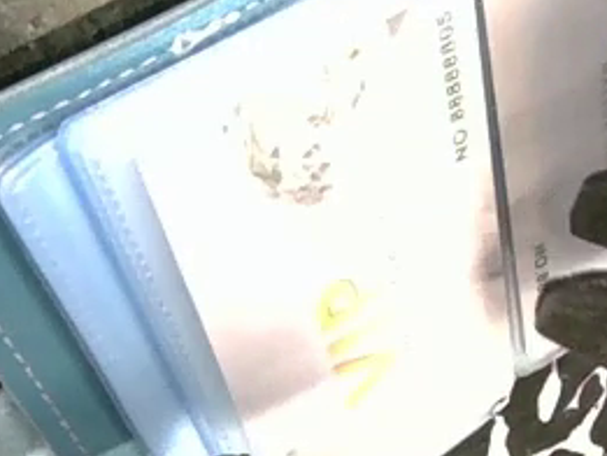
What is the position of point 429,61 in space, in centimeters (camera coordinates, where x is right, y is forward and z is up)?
(1.8, 14.7, 2.3)

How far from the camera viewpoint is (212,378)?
0.500ft

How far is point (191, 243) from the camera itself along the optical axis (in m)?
0.139

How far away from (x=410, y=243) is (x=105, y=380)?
5.2 cm

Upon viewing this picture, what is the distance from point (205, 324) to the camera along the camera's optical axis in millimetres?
147

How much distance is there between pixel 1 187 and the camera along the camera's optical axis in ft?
0.410

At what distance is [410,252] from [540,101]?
0.106ft

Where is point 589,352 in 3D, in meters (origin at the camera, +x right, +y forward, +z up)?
(0.047, 0.159, -0.020)

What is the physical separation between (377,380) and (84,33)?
0.245 ft

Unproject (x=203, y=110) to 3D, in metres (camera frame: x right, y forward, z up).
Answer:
(-0.012, 0.133, 0.015)

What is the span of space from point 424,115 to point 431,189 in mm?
13

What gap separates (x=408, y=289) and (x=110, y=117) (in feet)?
0.201

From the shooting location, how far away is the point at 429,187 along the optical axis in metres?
0.158

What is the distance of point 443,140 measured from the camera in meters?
0.155

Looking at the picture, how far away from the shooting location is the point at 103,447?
15.6 centimetres

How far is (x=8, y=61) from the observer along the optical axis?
0.130 metres

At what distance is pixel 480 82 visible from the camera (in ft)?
0.505
